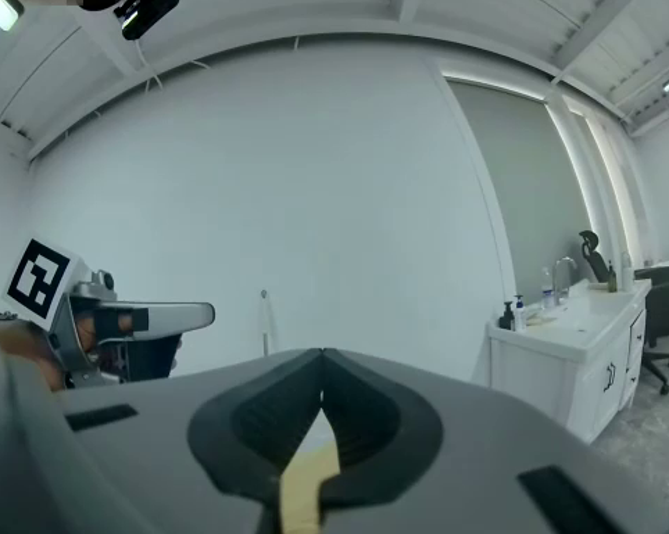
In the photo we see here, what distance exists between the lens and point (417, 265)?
2.921 ft

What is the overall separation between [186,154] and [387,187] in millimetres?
1081

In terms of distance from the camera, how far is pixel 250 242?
869mm

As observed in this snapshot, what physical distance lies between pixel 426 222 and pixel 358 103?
75.2cm

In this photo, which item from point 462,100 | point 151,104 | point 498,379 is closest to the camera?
point 498,379

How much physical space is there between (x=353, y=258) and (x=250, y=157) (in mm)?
703

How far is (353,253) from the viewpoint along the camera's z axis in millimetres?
883

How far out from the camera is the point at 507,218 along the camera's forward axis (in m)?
1.085

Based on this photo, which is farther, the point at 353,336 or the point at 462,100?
the point at 462,100

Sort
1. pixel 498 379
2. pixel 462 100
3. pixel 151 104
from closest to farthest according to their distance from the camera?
1. pixel 498 379
2. pixel 151 104
3. pixel 462 100

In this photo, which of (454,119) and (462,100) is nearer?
(454,119)

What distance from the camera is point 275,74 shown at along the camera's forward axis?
95.0 centimetres

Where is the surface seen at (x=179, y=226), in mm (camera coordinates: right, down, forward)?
(-750, -183, 858)

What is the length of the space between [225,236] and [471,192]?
122.5cm

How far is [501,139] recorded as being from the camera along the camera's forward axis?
1.147 metres

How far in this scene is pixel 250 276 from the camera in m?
0.857

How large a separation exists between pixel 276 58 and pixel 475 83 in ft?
5.235

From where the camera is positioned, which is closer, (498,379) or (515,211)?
(498,379)

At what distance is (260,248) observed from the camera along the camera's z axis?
0.869 metres

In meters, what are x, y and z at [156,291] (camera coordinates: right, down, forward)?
(-0.859, 0.139, 0.826)

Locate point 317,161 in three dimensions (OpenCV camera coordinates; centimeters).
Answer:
(-8.1, -49.7, 91.0)

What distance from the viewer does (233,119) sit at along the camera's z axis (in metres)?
0.915

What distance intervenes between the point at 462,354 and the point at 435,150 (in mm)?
1023
